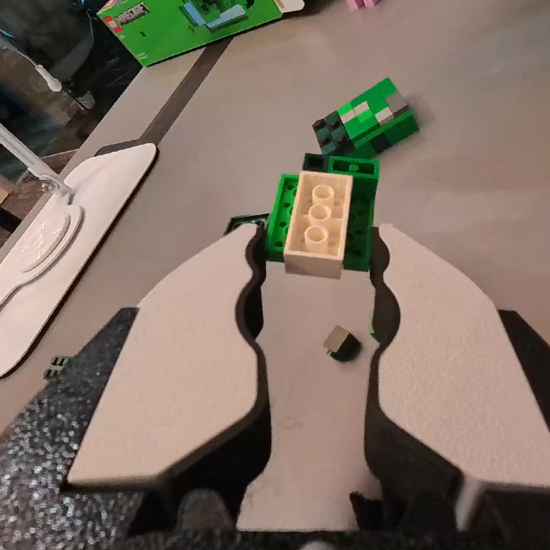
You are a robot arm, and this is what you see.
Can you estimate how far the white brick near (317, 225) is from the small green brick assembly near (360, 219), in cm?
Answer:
Around 1.8 cm, point to point.
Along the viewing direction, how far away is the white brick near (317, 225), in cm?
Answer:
Estimated at 12.5 cm.
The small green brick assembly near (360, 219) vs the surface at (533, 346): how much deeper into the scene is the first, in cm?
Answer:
The small green brick assembly near (360, 219) is farther by 5.4 cm.
